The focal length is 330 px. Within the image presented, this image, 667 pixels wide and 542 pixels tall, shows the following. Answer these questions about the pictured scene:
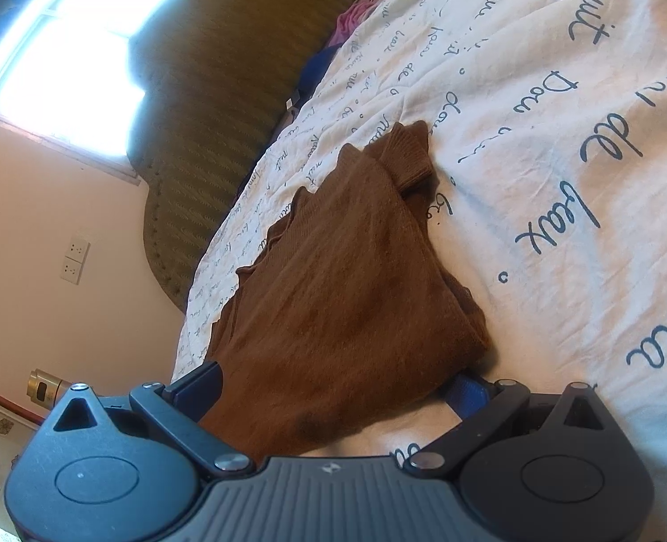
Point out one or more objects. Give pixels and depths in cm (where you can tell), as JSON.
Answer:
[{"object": "brass fitting", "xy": [46, 386]}, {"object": "bedspread", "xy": [557, 144], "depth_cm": 10.3}]

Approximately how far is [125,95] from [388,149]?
138.7cm

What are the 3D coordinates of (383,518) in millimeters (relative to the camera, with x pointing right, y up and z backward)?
(8, -38, -40)

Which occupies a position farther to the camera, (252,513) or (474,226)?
(474,226)

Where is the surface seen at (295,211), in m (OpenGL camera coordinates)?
(-0.043, 0.066, -0.366)

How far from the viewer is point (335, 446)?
154 millimetres

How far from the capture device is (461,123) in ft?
0.563

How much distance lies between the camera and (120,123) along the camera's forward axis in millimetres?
1050

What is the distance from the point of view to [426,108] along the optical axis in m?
0.213

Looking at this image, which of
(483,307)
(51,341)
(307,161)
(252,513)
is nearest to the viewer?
(252,513)

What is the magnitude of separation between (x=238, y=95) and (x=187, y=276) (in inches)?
29.32

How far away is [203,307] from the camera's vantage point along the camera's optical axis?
0.613m

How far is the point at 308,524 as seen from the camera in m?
0.039

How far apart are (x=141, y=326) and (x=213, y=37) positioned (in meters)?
1.233

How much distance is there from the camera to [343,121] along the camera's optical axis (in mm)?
345

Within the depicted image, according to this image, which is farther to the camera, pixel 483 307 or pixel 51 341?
pixel 51 341

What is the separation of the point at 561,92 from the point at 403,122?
0.146m

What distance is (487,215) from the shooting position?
0.134 m
